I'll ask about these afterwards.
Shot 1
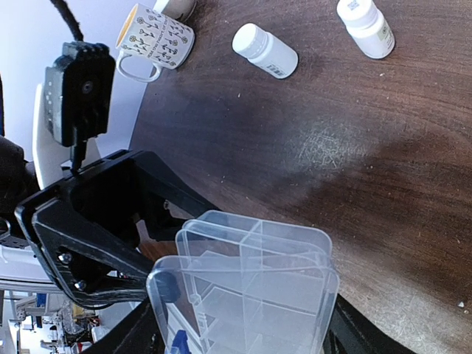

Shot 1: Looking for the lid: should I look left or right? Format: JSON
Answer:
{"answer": "right"}
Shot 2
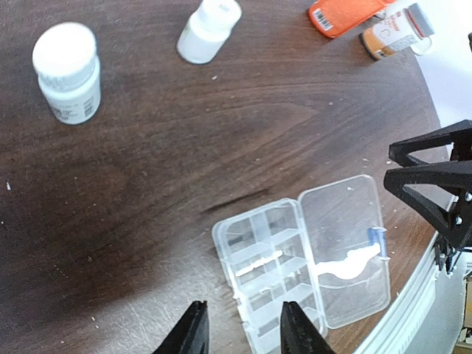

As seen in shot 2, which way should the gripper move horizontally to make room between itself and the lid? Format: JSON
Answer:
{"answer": "right"}
